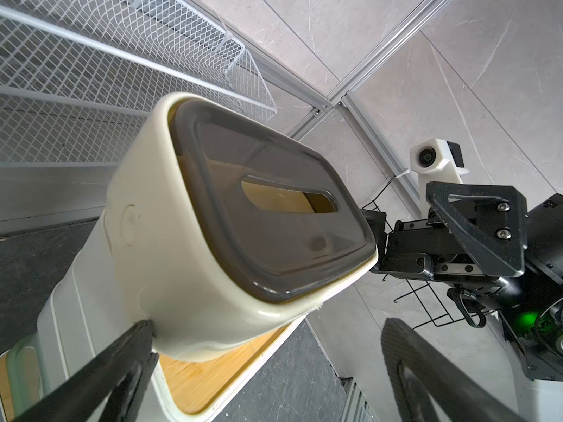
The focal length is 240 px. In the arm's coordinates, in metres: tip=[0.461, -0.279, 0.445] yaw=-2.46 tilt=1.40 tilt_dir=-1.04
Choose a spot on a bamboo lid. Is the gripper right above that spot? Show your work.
Bamboo lid: at (210, 372)
Spot straight below the gripper: (200, 371)
Offset right in the picture ≈ 0.006 m
Offset up in the picture ≈ 0.001 m
Picture right, in the arm's axes = (cos(yaw), sin(yaw)) = (cos(-2.46), sin(-2.46)) = (-0.777, -0.630)
Picture up, in the arm's axes = (-sin(yaw), cos(yaw)) = (0.630, -0.777)
Move = offset right × picture right + offset up × picture up = 0.006 × (-0.777, -0.630) + 0.001 × (0.630, -0.777) = (-0.004, -0.005) m
New position = tip + move = (0.461, -0.279) + (-0.004, -0.005) = (0.457, -0.284) m
Distance to move = √((-0.004)² + (-0.005)²) = 0.006 m
Lined up (within 0.02 m)? 0.006 < 0.02, so yes
